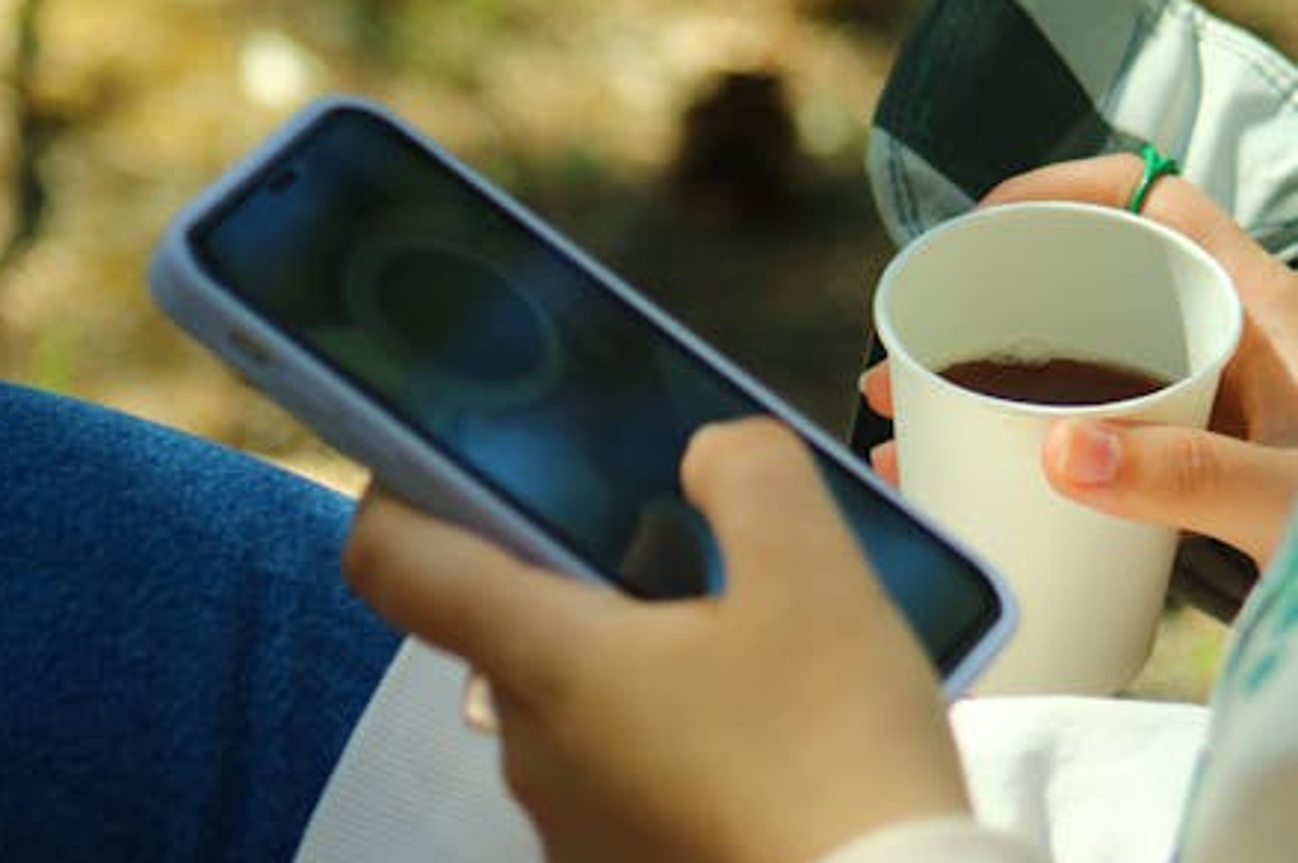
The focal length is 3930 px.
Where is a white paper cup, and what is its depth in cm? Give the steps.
Pixel: (1000, 441)
Opposite edges: (1042, 205), (1059, 690)
Apparent size = sqrt((1059 - 1042)**2 + (690 - 205)**2) = 485 px
Actual size ~ 9.3 cm
Depth = focal length * actual size / apparent size = 3930 * 9.3 / 485 = 75.4 cm
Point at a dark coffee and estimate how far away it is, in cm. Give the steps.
Pixel: (1054, 379)
Opposite edges: (941, 373), (1169, 382)
Apparent size = sqrt((1169 - 941)**2 + (382 - 373)**2) = 228 px
Actual size ~ 4.4 cm
Depth = focal length * actual size / apparent size = 3930 * 4.4 / 228 = 75.8 cm
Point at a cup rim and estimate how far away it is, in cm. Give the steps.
Pixel: (1083, 214)
Opposite edges: (876, 288), (1243, 317)
Apparent size = sqrt((1243 - 876)**2 + (317 - 288)**2) = 368 px
Actual size ~ 6.9 cm
Depth = focal length * actual size / apparent size = 3930 * 6.9 / 368 = 73.7 cm
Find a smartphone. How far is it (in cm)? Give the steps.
Pixel: (507, 370)
Opposite edges: (199, 199), (997, 642)
Apparent size = sqrt((997 - 199)**2 + (642 - 199)**2) = 913 px
Actual size ~ 15.2 cm
Depth = focal length * actual size / apparent size = 3930 * 15.2 / 913 = 65.4 cm
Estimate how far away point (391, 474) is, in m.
0.63
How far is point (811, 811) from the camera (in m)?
0.58
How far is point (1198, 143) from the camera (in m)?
0.81
